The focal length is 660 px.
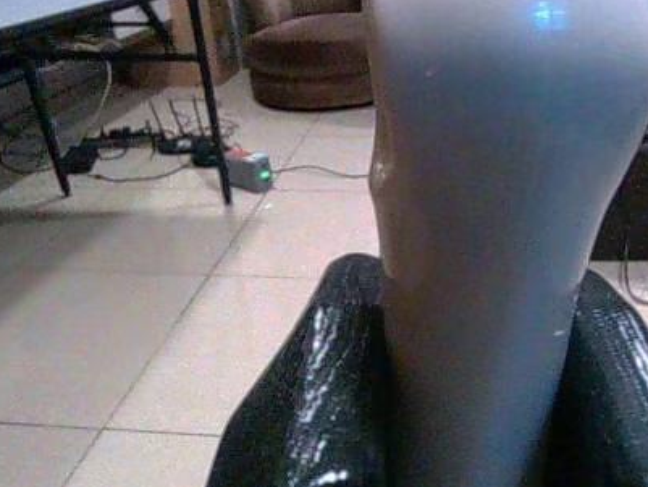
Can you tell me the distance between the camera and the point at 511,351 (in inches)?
2.41

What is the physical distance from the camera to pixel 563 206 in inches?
2.21

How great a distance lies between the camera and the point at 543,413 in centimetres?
6.7

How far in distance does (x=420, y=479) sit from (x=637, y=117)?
4.5 centimetres

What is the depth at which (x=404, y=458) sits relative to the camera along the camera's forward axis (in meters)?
0.07

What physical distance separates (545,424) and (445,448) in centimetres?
1.1

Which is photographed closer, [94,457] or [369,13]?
[369,13]

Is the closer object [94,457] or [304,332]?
[304,332]

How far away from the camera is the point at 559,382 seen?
67 mm

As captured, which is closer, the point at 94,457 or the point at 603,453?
the point at 603,453

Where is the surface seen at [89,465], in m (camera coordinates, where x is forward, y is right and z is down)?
(1.048, -0.351, 0.335)

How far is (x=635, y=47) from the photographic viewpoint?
5.6 cm

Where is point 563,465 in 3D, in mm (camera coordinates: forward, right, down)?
(66, 25, 23)

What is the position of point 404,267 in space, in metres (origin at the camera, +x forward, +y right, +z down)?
(0.062, 0.008, 0.002)

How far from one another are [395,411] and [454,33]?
0.131 feet

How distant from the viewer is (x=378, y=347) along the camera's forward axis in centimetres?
6.8

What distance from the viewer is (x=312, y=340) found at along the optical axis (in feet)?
0.22

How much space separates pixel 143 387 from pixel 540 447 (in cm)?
118.3

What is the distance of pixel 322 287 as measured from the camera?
0.246 ft

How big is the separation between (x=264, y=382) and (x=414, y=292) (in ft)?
0.06

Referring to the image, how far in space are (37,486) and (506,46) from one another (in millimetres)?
1127
